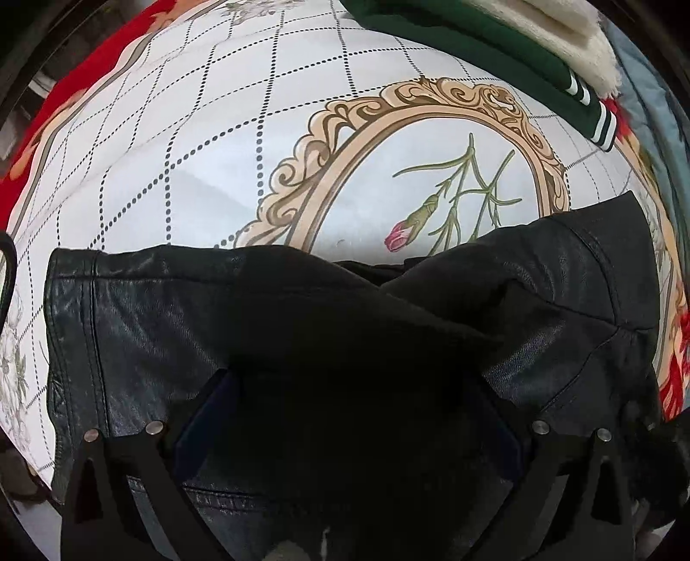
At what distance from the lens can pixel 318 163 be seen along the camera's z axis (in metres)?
0.171

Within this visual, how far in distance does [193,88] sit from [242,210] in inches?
6.48

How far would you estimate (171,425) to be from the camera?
0.210 feet

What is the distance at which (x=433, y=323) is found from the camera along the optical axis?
0.124 m

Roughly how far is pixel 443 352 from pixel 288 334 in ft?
0.252

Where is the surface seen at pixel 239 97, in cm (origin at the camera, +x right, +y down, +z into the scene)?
(-9.3, -16.7, 17.5)

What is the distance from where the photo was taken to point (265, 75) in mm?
182

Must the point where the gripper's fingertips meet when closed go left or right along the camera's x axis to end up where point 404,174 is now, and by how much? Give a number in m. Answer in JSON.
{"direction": "right", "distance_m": 0.043}

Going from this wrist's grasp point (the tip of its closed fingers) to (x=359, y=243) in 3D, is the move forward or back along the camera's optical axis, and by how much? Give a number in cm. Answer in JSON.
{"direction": "forward", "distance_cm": 4.2}

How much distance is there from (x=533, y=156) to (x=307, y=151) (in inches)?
8.70

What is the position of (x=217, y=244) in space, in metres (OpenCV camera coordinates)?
(-0.087, -0.030, 0.163)

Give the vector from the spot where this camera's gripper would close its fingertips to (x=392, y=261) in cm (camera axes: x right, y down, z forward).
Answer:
(3.1, -5.3, 4.4)

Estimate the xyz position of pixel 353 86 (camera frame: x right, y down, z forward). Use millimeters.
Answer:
(8, -181, 187)

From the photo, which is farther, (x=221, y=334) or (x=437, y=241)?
(x=437, y=241)

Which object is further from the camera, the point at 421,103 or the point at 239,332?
the point at 421,103

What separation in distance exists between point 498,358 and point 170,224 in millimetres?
227

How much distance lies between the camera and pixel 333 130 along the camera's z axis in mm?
174

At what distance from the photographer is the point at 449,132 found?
18.3cm

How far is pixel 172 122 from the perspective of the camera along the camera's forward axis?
6.47 inches

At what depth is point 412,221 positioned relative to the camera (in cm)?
17.5

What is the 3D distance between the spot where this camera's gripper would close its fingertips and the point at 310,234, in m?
0.084

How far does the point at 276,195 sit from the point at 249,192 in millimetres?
20

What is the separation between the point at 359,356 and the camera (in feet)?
0.405

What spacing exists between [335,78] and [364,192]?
0.130 m

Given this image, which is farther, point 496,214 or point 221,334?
point 496,214
